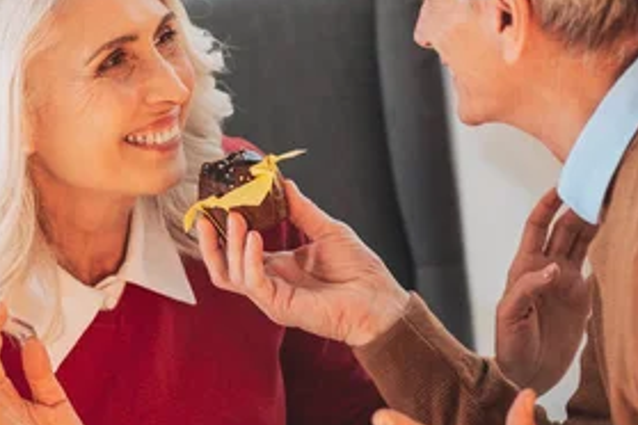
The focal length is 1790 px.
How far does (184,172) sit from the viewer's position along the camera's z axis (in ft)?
5.66

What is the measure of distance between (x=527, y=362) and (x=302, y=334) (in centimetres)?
25

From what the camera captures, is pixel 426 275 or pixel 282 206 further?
pixel 426 275

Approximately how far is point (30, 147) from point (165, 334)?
25cm

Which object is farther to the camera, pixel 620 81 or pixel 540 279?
pixel 540 279

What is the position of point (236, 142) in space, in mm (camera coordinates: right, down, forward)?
(-90, -76, 1953)

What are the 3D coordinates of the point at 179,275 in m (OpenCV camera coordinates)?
(-0.14, 0.06, 1.80)

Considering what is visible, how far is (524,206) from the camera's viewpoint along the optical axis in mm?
3242

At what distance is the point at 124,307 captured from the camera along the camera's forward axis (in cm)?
177

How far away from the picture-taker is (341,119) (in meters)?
2.25

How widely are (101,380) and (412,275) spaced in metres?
0.62

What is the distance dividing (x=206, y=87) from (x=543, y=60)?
0.53 metres

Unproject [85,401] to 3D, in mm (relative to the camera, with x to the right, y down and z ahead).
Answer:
(-227, 184, 1736)

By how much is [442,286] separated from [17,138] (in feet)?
2.49

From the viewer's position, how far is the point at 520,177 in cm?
315

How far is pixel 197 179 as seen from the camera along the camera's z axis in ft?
6.00

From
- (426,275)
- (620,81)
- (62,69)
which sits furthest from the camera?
(426,275)

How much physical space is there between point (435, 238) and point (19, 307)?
2.23 ft

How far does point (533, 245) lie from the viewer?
1.80 metres

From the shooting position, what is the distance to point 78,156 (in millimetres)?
1672

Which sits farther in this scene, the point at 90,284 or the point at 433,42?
the point at 90,284

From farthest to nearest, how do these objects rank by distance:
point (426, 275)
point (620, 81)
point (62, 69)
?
point (426, 275) > point (62, 69) > point (620, 81)

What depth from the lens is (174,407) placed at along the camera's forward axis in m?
1.76
